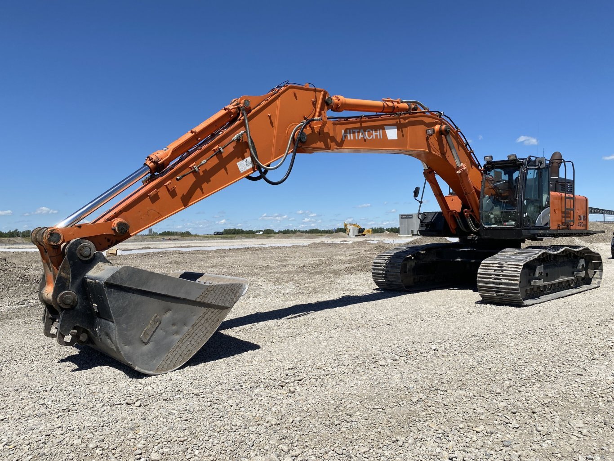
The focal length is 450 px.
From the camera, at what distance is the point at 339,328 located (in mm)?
6707

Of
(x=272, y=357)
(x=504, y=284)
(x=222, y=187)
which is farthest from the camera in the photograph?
(x=504, y=284)

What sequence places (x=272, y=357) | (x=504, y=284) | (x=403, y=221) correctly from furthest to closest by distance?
(x=403, y=221)
(x=504, y=284)
(x=272, y=357)

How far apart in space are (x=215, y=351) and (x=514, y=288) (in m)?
5.39

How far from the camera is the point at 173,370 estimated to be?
5008 millimetres

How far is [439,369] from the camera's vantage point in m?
4.89

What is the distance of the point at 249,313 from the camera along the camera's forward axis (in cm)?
823

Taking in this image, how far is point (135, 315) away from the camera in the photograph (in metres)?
4.79

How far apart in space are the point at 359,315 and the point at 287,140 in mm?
3111

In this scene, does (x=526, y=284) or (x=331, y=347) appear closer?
(x=331, y=347)

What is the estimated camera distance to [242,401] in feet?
13.7

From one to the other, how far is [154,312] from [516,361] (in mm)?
4074

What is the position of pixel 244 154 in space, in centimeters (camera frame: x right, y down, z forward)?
(-91, -111, 660)

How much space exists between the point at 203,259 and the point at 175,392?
17260mm

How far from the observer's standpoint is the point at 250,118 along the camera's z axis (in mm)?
6668

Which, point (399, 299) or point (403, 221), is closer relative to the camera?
point (399, 299)

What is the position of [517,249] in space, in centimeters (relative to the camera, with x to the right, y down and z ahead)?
(439, 39, 941)

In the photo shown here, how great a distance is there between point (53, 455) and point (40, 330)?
454 cm

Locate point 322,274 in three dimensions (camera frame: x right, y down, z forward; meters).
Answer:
(0.49, 1.38, 14.17)

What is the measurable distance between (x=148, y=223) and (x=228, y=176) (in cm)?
133

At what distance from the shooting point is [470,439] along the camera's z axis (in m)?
3.44

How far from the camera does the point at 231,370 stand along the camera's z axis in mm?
4996

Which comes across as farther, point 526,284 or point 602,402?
point 526,284
